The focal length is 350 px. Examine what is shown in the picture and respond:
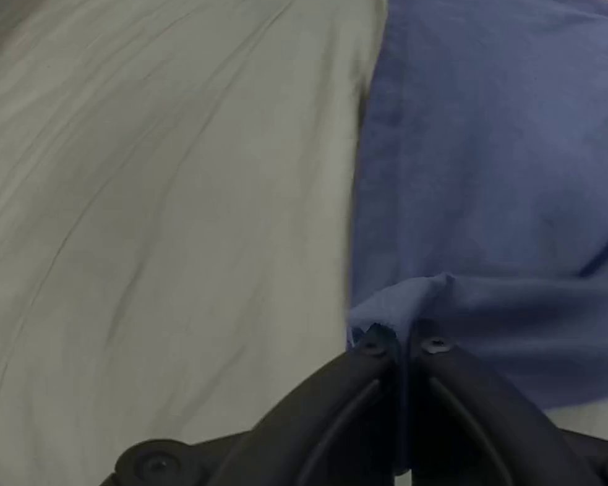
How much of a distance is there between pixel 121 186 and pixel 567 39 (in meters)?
0.359

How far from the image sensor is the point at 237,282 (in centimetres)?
15.5

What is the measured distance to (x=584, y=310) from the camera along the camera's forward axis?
134 millimetres

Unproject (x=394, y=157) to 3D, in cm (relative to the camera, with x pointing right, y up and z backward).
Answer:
(4.8, 4.6, -18.0)

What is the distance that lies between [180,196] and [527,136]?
7.93 inches

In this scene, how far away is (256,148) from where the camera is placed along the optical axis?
0.593 ft

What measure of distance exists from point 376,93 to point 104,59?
0.210 m

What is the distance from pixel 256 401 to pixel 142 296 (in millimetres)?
68

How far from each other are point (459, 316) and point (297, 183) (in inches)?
3.83

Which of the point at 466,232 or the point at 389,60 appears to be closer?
the point at 466,232

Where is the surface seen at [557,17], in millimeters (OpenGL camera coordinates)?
(232, 213, -221)

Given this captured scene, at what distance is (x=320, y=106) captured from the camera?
19.0cm

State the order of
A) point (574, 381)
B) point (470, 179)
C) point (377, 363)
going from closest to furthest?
1. point (377, 363)
2. point (574, 381)
3. point (470, 179)

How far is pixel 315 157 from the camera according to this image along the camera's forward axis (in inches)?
6.94

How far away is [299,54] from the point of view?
20.9cm

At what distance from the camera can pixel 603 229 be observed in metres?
0.150

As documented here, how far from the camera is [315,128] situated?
18.3 centimetres

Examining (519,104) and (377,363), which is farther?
(519,104)

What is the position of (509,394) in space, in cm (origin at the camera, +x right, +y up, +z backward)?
(4.2, -3.5, -6.4)

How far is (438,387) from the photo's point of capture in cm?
7.5

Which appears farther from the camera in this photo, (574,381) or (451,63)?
(451,63)

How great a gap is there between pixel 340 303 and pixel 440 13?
0.238m

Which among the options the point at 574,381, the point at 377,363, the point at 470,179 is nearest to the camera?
the point at 377,363
